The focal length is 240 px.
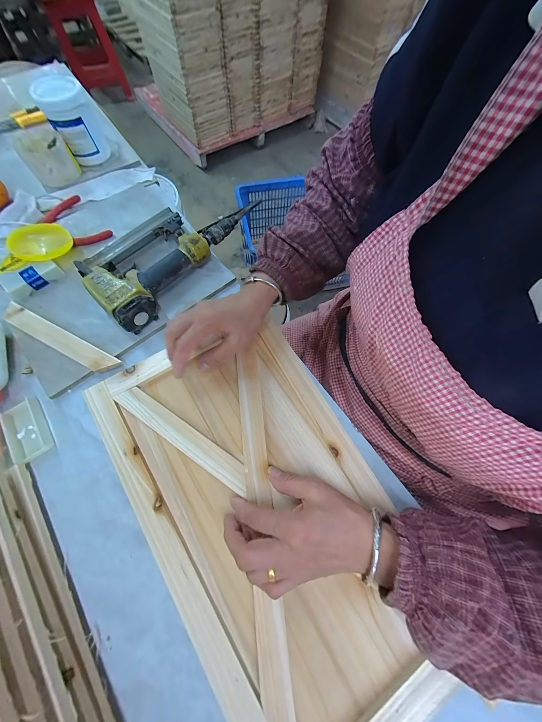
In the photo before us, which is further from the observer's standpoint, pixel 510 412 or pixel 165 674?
pixel 165 674

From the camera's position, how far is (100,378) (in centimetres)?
32.8

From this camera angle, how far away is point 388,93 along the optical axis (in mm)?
203

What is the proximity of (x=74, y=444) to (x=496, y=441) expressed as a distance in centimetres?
40.9

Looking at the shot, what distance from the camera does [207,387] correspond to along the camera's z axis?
0.316 m

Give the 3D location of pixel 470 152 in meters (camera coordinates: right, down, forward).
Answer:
(0.112, -0.117, 0.138)

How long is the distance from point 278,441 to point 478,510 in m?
0.251

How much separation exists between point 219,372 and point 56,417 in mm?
209

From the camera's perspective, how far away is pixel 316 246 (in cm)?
29.9

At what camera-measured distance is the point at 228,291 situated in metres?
0.393

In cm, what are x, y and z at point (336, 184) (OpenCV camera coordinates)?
(7.4, -19.9, 27.6)

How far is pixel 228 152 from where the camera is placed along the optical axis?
1.557 m

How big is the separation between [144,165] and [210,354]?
0.479 meters

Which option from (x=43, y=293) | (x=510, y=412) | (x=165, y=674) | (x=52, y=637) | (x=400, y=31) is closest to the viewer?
(x=510, y=412)

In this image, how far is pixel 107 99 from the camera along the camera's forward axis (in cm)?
174.0

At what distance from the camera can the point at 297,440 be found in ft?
0.965

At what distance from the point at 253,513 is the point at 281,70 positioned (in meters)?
2.185

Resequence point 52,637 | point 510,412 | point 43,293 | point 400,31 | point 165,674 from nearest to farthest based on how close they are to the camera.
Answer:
1. point 510,412
2. point 52,637
3. point 165,674
4. point 43,293
5. point 400,31

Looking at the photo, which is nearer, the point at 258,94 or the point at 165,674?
the point at 165,674

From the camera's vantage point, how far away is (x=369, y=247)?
0.215m

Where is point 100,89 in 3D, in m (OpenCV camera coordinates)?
(-1.193, -1.904, 1.715)

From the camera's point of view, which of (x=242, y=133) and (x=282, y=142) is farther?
(x=282, y=142)

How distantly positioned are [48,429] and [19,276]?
23.5 cm
